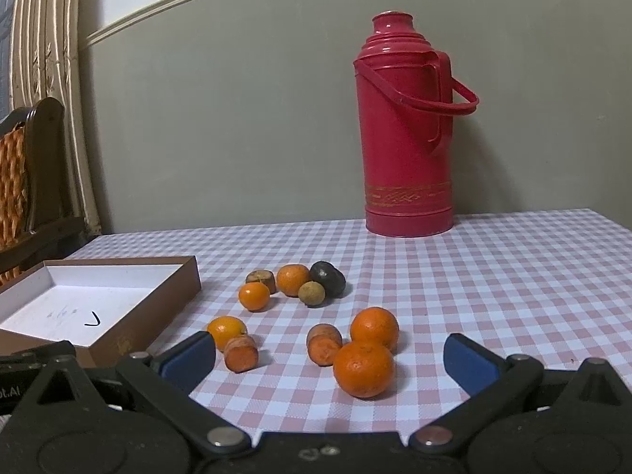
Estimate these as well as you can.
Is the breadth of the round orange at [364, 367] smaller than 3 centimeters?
No

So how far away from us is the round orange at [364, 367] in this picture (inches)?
Depth: 8.5 inches.

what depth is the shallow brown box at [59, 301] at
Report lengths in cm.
Around 40.2 centimeters.

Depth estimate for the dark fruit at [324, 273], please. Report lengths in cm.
Somewhere near 36.4 centimeters.

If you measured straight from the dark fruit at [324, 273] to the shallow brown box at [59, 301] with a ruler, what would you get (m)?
Somewhere around 0.398 meters.

